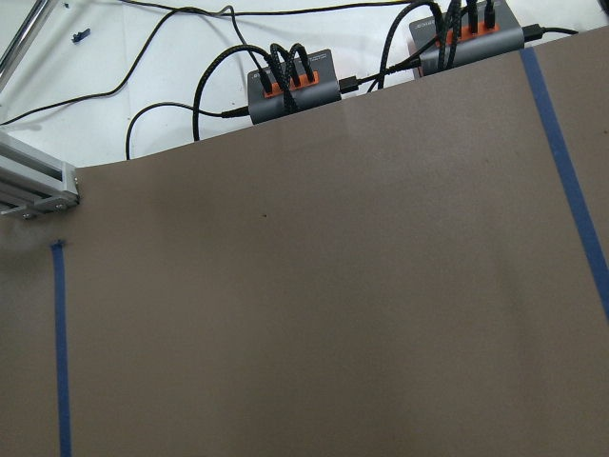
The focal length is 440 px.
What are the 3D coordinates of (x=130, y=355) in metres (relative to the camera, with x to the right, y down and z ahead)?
(-0.136, 0.100, 0.341)

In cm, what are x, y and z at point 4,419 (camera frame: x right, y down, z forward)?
(-24.3, 15.5, 35.2)

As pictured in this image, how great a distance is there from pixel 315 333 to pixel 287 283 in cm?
4.2

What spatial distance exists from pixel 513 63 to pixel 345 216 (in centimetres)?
16.9

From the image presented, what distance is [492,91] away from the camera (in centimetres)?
32.6

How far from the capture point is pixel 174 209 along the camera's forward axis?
362 mm

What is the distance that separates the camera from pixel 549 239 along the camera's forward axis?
11.59 inches

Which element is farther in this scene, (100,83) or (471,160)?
(100,83)

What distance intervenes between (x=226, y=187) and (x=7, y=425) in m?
0.259

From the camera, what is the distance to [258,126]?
14.29 inches

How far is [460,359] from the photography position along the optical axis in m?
0.290

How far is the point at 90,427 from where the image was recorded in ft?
1.099

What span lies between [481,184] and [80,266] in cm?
32.5

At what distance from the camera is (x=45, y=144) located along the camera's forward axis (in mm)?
541

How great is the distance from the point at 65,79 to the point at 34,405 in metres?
0.401

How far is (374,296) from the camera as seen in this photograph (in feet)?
1.022

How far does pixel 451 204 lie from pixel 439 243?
0.030 meters

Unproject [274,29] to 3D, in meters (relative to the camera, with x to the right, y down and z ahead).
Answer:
(-0.036, -0.230, 0.511)

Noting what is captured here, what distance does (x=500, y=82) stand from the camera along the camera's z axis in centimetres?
32.6

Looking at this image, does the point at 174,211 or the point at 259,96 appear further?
the point at 259,96

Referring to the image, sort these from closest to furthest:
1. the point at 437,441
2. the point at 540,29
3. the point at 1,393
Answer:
the point at 437,441, the point at 1,393, the point at 540,29

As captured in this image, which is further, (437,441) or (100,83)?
(100,83)

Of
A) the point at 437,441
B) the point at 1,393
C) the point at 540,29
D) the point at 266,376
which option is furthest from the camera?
the point at 540,29
